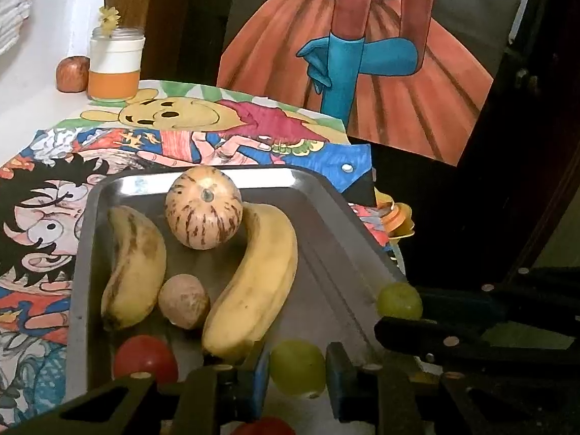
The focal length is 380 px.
Would a hand coming straight in from the right edge of the frame pass the small brown fruit seen at [184, 300]'s horizontal position before reaching the green round fruit seen at [297, 366]'s?
no
If this photo were flipped upside down, would the green round fruit seen at [297, 366] appear below the jar?
no
Would a coin placed midway between the apple and the green round fruit seen at [297, 366] be on the right of the green round fruit seen at [297, 366] in the photo?
no
Turn this photo 90° to the right: does the apple end up below or above the striped round melon?
above
If the camera panned right, would the jar's distance from the centre of the view grow?
yes
If the camera's near clipping plane were pushed steadily outward, which of the small brown fruit seen at [184, 300] or the apple would get clipped first?
the small brown fruit
